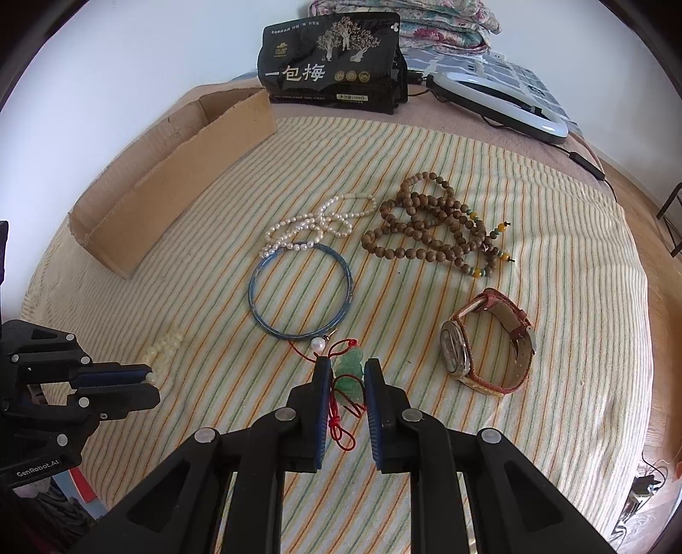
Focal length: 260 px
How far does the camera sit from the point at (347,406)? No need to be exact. 0.13 meters
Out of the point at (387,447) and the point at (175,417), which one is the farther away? the point at (175,417)
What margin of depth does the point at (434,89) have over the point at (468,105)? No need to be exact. 0.05 meters
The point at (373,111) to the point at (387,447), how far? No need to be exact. 0.37 meters
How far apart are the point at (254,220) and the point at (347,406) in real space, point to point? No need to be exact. 0.16 meters
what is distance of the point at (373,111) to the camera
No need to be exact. 0.29 meters
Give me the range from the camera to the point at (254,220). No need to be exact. 0.20 meters
